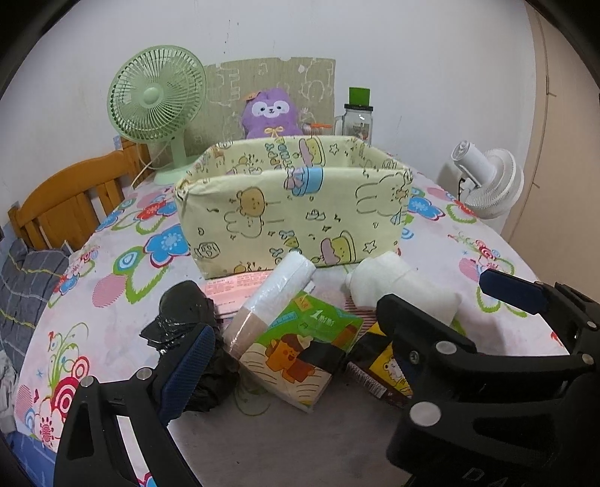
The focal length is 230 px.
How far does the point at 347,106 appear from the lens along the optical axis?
0.453 m

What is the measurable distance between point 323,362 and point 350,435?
2.08 inches

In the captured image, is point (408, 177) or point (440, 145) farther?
point (440, 145)

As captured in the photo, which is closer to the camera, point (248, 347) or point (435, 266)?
point (248, 347)

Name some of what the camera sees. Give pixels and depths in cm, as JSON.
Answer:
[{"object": "green desk fan", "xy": [158, 101], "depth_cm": 28.7}, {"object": "purple plush", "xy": [270, 112], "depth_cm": 45.7}, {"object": "green tissue pack", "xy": [304, 352], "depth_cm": 13.1}, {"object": "black plastic bag", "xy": [188, 318], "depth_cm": 13.6}, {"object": "pink pack", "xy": [240, 285], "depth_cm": 19.4}, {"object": "yellow cartoon-print fabric box", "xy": [296, 210], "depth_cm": 17.3}]

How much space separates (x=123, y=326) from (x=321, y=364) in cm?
18.5

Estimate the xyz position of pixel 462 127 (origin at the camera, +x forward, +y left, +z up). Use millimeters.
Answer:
(608, -607, 513)

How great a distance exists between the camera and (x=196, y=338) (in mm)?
93

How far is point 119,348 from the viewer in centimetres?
14.6

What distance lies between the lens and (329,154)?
28.4cm

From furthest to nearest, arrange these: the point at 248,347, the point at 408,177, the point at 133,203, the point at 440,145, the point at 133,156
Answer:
1. the point at 440,145
2. the point at 133,156
3. the point at 133,203
4. the point at 408,177
5. the point at 248,347

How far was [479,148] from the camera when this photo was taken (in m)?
0.667

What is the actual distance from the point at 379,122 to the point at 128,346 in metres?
0.780

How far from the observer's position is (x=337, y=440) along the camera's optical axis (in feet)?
0.351

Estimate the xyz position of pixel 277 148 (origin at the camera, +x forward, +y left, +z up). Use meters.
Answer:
(0.271, 0.032, 0.146)

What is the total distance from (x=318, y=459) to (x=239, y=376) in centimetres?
7.6

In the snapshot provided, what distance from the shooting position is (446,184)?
0.769 metres

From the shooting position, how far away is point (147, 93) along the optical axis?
0.860 ft
